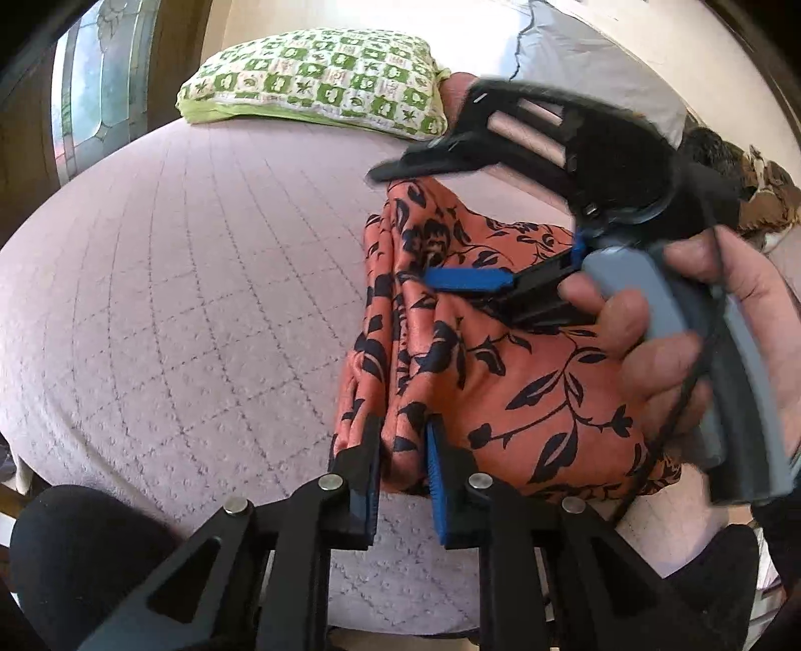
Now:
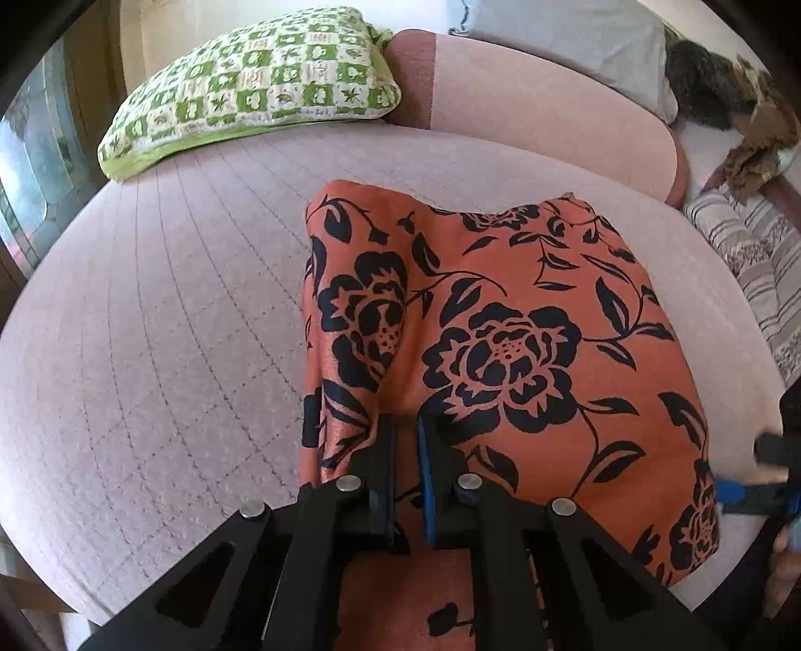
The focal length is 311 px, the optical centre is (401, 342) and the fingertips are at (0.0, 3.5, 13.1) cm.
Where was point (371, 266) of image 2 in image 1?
[432, 228]
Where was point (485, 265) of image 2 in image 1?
[500, 246]
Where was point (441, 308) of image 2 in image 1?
[471, 264]
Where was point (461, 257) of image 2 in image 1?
[485, 239]
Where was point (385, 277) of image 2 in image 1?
[438, 237]
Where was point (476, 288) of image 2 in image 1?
[494, 257]
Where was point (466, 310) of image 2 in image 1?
[488, 265]
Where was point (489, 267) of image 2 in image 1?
[502, 247]
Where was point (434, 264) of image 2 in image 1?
[466, 240]
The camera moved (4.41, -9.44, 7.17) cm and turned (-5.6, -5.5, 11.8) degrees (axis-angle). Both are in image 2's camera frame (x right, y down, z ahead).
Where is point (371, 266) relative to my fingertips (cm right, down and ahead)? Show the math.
In image 1: (432, 228)
Lens distortion: too large to triangulate
Estimated depth ≈ 13.7 cm
Right of the camera = (x - centre x) · depth / focal length = (371 - 401) · 13.7 / 311 = -1.3 cm
Down from the camera = (y - centre y) · depth / focal length = (266 - 342) · 13.7 / 311 = -3.3 cm
Offset = (right, down, depth) - fingertips = (-1.3, -3.3, 13.7) - (0.0, 3.5, 13.1) = (-1.3, -6.8, 0.6) cm
Would the fingertips close on that exact spot? no
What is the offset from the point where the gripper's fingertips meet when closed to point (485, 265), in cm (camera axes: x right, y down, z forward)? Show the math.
In image 1: (500, 246)
Lens distortion: too large to triangulate
Estimated depth ≈ 15.9 cm
Right of the camera ≈ 4.5 cm
Down from the camera ≈ -4.1 cm
Offset = (right, down, depth) - fingertips = (4.5, -4.1, 15.9) - (0.0, 3.5, 13.1) = (4.5, -7.6, 2.8) cm
Would the fingertips close on that exact spot? no
